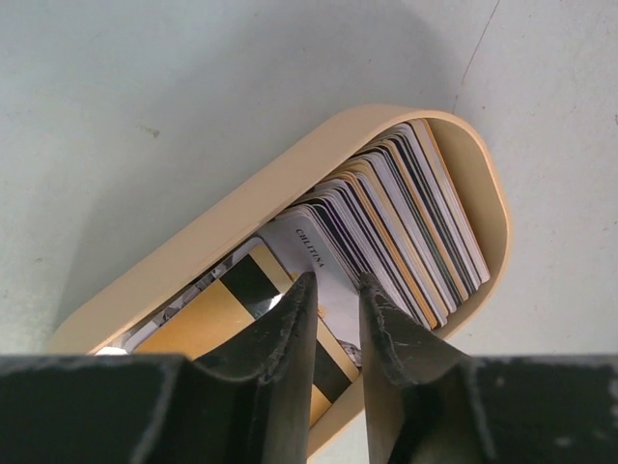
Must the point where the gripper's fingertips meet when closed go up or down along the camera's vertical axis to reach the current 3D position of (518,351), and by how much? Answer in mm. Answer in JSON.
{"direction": "down", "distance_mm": 65}

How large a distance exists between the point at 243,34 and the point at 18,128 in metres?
0.08

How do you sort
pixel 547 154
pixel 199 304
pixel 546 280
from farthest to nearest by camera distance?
pixel 546 280
pixel 547 154
pixel 199 304

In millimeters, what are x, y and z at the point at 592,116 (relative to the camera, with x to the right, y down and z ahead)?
(163, -66, 225)

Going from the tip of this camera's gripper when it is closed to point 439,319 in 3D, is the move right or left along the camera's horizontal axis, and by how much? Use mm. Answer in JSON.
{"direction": "right", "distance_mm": 46}

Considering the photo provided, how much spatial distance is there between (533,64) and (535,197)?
7.4 centimetres

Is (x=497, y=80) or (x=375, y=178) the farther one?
(x=497, y=80)

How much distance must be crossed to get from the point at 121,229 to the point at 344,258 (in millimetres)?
82

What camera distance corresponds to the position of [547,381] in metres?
0.03

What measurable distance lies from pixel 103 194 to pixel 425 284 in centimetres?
12.3

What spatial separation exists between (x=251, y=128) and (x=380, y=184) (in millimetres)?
55

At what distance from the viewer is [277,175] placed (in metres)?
0.15

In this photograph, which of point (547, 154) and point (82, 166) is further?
point (547, 154)

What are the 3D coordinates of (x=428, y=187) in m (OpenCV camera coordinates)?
(0.043, -0.016, 0.148)

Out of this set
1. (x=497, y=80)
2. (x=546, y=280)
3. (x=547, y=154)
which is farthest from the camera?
(x=546, y=280)

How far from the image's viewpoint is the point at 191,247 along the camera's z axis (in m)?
0.14

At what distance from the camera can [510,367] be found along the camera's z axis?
0.104 ft

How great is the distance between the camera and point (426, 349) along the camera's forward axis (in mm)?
79

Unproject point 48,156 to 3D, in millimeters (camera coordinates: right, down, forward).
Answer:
(-84, -24, 140)

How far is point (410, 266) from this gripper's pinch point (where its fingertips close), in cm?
3.1

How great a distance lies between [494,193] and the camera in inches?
6.24

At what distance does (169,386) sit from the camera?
3.3cm

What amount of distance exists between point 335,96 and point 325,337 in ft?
0.32

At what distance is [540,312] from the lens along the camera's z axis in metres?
0.27

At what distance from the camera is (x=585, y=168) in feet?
0.78

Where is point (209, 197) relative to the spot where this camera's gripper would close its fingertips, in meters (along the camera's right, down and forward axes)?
(-0.048, -0.031, 0.014)

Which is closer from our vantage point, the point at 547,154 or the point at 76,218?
the point at 76,218
